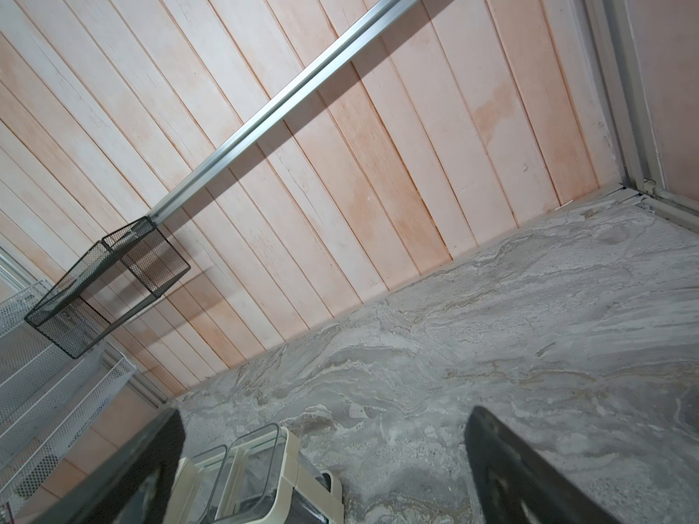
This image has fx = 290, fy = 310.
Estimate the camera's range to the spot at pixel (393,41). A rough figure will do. 44 cm
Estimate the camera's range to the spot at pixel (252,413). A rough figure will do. 56 cm
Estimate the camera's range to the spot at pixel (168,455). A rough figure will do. 8 cm
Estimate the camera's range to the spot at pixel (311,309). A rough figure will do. 67 cm
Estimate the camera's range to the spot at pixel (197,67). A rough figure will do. 47 cm
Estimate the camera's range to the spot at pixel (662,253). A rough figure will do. 35 cm
